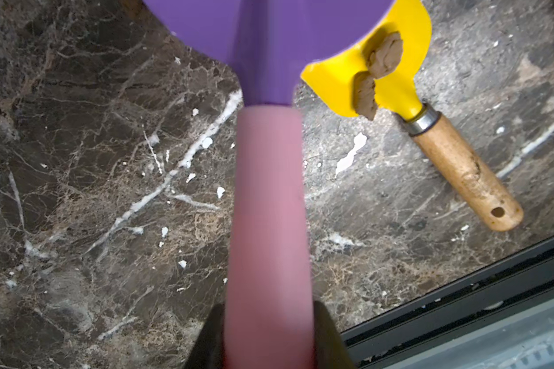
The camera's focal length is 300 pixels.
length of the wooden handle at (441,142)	8 cm.
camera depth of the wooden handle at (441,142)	17 cm.
